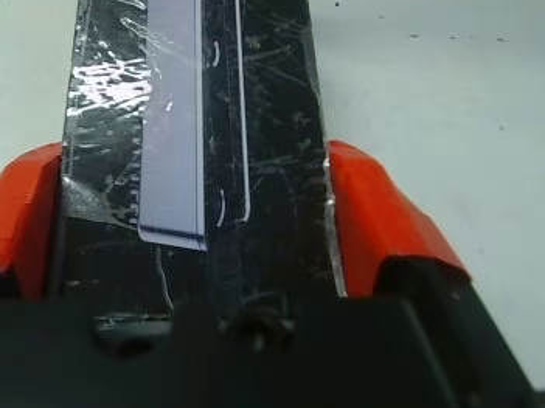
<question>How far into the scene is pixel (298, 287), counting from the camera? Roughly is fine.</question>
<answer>Somewhere near 10 cm.</answer>
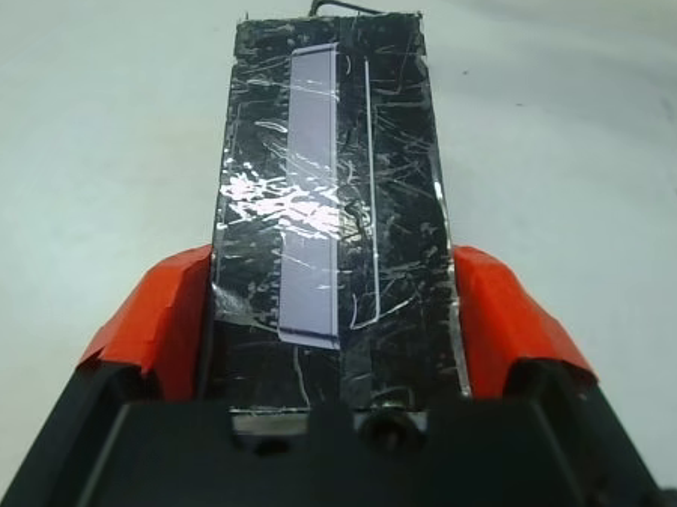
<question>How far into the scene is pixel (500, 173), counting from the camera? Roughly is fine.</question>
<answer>Somewhere near 20 cm.</answer>
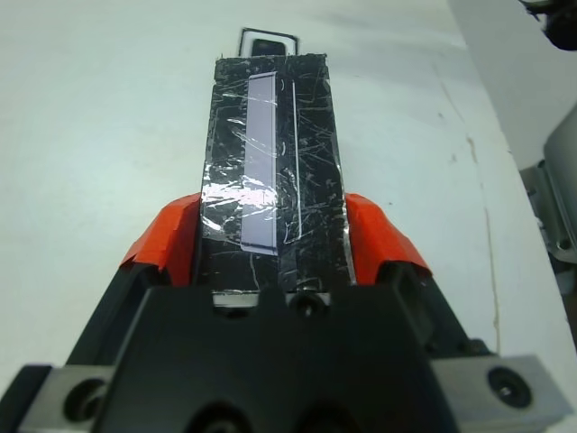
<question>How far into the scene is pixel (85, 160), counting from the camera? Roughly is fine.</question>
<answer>Somewhere near 18 cm.</answer>
